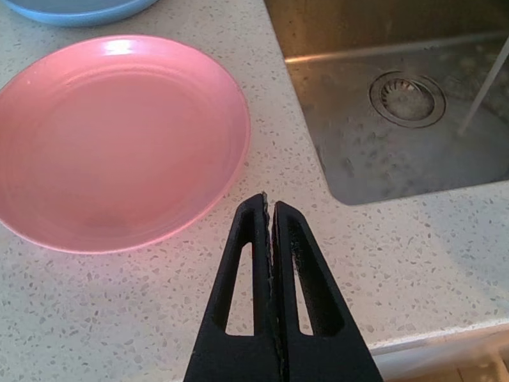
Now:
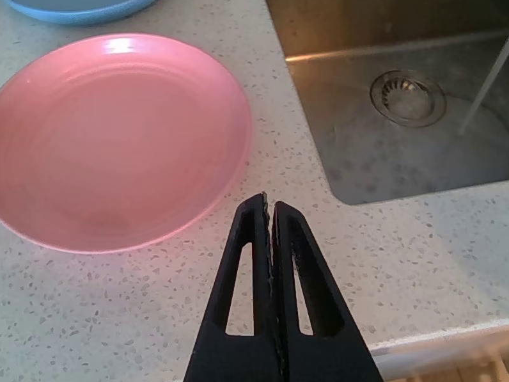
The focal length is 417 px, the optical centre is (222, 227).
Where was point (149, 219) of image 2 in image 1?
[148, 219]
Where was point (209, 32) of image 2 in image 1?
[208, 34]
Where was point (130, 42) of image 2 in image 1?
[130, 44]
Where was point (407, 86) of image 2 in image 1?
[406, 86]
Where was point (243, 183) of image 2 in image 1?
[242, 183]
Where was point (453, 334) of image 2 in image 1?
[451, 333]
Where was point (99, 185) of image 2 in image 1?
[99, 186]
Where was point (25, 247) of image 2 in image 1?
[25, 248]
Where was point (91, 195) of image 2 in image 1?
[91, 196]
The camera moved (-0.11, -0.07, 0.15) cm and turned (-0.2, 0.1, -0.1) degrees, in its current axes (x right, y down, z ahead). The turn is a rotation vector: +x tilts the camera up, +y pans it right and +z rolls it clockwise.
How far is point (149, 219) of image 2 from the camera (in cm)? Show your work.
Match in image 1: (148, 219)
Lens distortion: small
With the camera's turn undone = (148, 219) rotated by (0.2, -0.1, 0.1) degrees = (147, 217)
Shift in x = 147 - 149 = -2 px, too small to triangulate
Depth: about 29.8 cm
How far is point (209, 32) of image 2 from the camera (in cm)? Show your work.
Match in image 1: (208, 34)
Lens distortion: small
With the camera's turn undone = (208, 34) rotated by (0.2, -0.1, 0.1) degrees = (208, 32)
Shift in x = 208 - 209 = -1 px, too small to triangulate
Depth: about 39.5 cm
